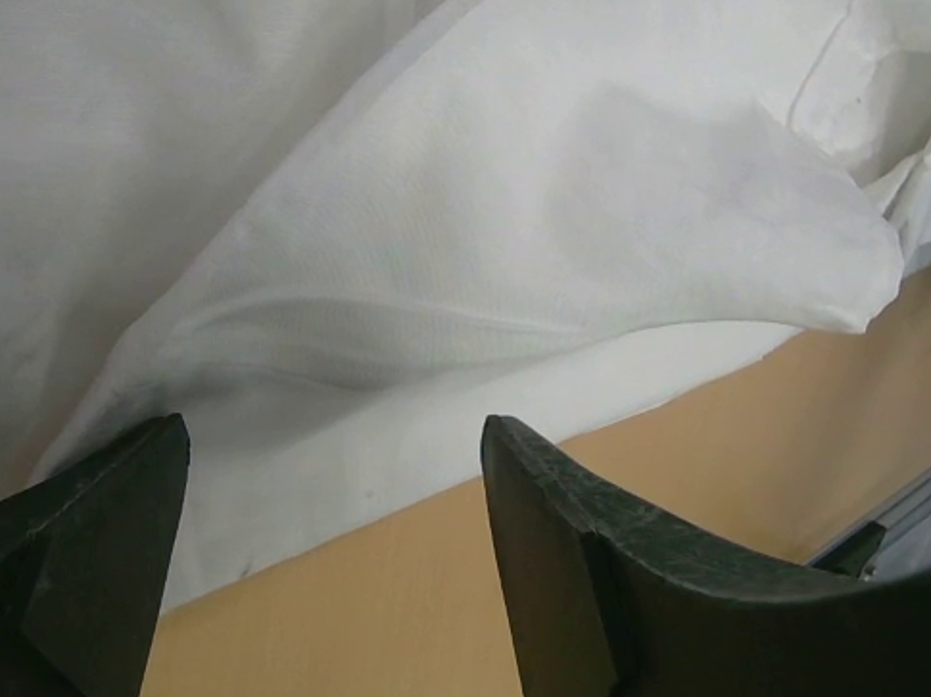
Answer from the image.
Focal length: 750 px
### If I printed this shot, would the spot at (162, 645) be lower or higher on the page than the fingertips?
lower

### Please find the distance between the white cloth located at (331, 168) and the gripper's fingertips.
about 5.1 centimeters

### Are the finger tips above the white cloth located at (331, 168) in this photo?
no

